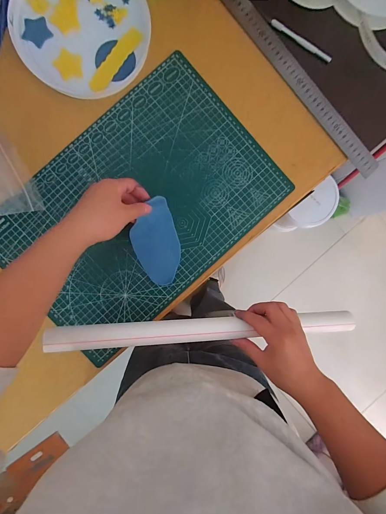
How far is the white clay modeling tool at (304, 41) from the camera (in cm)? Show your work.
Edge pixels: (270, 20), (330, 61)
Real span parallel to the image plane ≈ 12.3 cm
Apparent span = √((330 - 270)² + (61 - 20)²) = 73 px
Focal length ≈ 250 px
Distance from the camera = focal length × real span / apparent span = 250 × 12.3 / 73 = 42.1 cm
